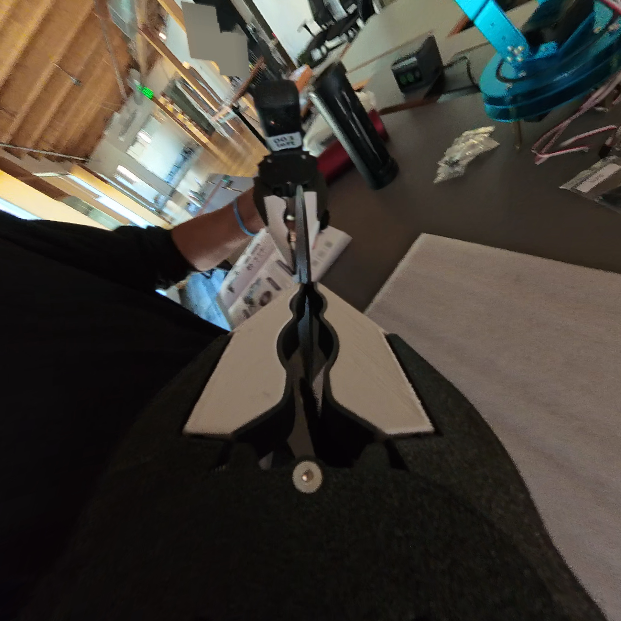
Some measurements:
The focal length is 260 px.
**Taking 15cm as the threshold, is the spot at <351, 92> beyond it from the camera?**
yes

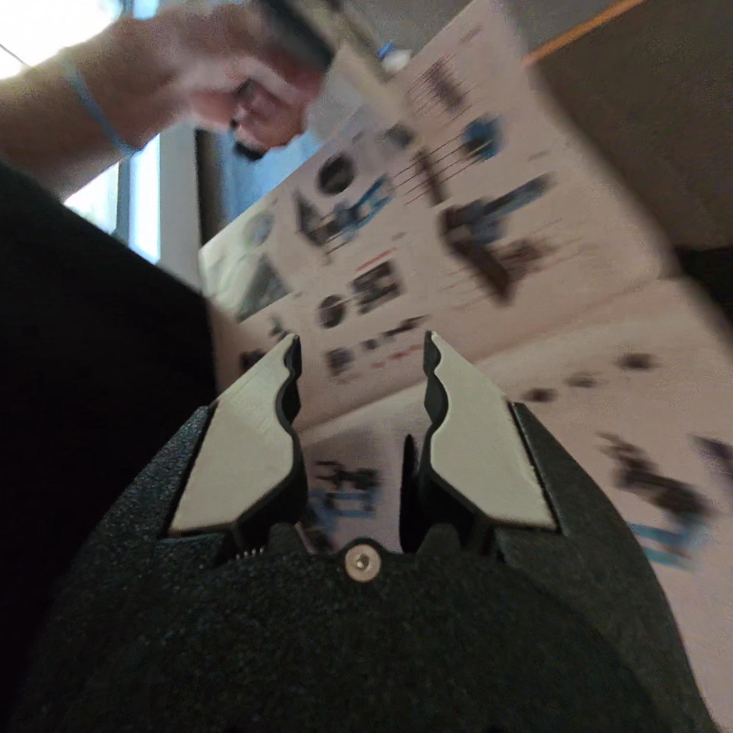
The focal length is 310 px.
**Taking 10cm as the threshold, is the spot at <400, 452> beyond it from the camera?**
yes

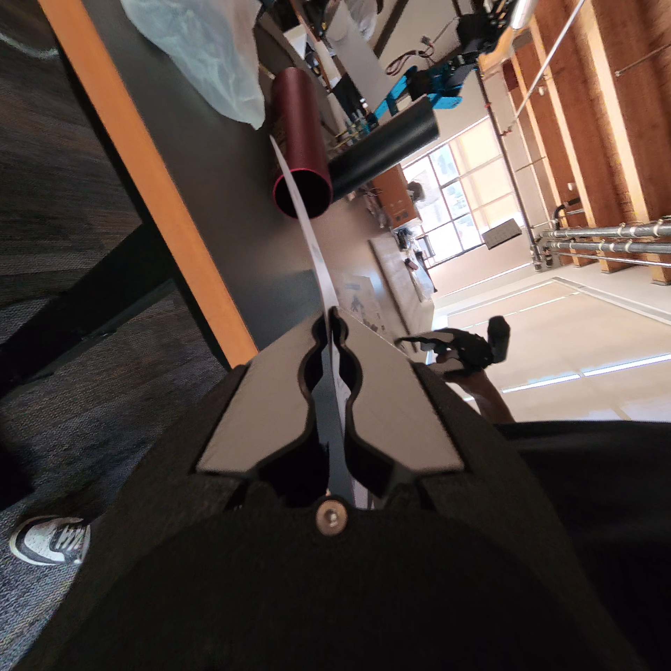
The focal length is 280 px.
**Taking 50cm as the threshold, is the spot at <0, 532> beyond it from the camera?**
yes

